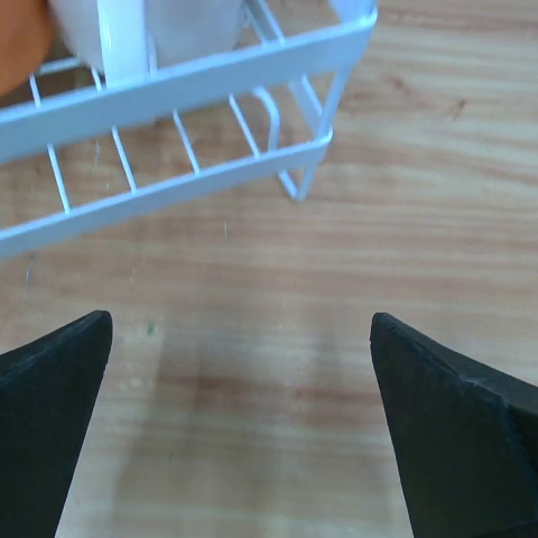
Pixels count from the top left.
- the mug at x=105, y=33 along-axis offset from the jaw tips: 6 cm.
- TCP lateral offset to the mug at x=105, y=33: Left 4 cm.
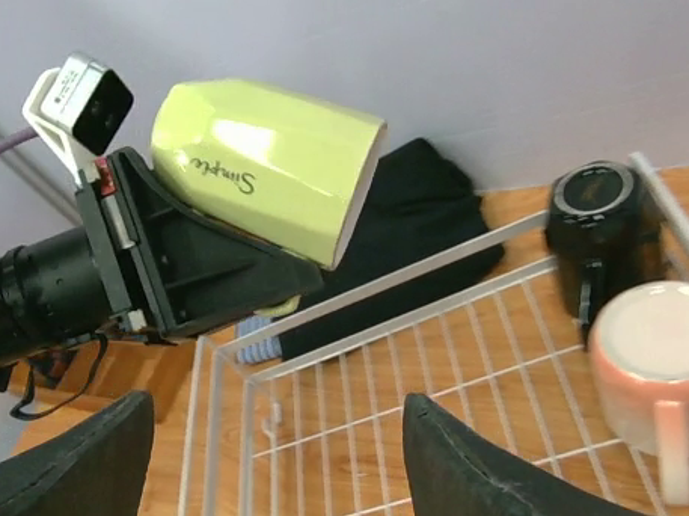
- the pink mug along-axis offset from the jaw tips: 12 cm.
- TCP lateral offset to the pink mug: Right 22 cm.
